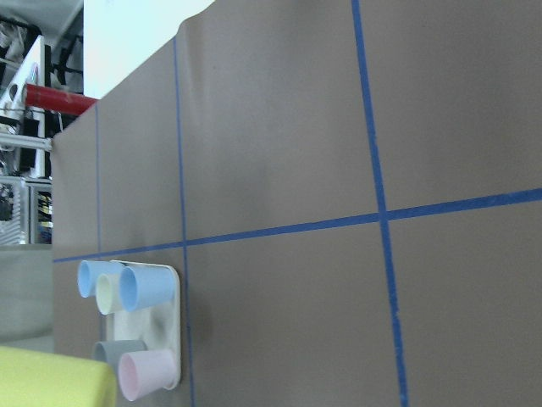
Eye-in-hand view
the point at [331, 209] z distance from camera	47.1 cm
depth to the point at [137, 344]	79.0 cm
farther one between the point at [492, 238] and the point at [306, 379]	The point at [306, 379]
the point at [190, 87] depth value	71.2 cm
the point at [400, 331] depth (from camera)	40.1 cm
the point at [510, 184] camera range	33.5 cm
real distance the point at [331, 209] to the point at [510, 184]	19.1 cm
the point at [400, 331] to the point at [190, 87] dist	53.9 cm
